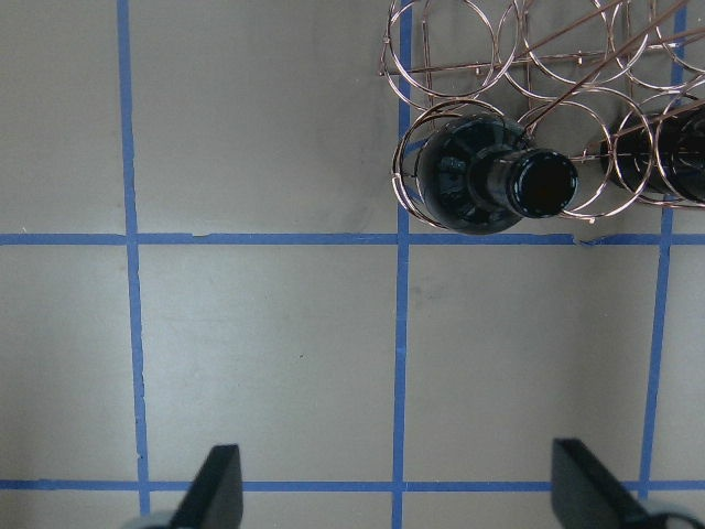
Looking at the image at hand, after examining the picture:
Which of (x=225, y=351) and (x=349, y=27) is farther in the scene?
(x=225, y=351)

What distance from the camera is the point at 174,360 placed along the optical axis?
0.475 meters

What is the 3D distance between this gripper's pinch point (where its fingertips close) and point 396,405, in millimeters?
332

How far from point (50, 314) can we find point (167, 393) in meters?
0.130

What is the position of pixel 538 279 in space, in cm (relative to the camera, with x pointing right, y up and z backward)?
(16.4, -1.7, -46.6)

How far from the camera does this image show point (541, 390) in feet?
1.574

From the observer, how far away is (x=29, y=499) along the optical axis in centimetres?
49.3

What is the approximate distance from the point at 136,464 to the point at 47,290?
18.5 cm

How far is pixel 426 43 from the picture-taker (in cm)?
43.8

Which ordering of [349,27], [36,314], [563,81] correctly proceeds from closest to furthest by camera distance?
[563,81] → [349,27] → [36,314]

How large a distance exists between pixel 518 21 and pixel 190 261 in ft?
1.155

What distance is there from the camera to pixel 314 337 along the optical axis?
47.3cm

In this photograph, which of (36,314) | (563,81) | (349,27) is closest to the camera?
(563,81)

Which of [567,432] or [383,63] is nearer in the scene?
[383,63]

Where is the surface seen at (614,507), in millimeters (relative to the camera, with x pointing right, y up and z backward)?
(55, -53, -110)

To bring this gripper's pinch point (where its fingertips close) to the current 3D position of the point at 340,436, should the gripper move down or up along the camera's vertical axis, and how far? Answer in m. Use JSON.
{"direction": "down", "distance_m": 0.108}

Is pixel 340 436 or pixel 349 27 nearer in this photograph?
pixel 349 27

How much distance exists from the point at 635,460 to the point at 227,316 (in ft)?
1.353

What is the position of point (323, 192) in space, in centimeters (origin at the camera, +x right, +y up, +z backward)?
(-3.2, 6.2, -45.5)

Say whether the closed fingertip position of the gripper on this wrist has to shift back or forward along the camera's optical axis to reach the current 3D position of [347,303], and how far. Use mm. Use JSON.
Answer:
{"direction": "forward", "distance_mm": 309}

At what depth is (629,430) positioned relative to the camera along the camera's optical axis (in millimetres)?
485

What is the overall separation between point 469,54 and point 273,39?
0.170 meters

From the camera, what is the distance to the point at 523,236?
1.510 feet

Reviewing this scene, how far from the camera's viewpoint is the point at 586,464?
127 millimetres

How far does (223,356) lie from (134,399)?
9.5cm

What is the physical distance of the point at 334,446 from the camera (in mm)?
487

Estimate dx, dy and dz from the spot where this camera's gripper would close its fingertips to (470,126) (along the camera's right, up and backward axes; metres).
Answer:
(0.052, 0.136, -0.125)
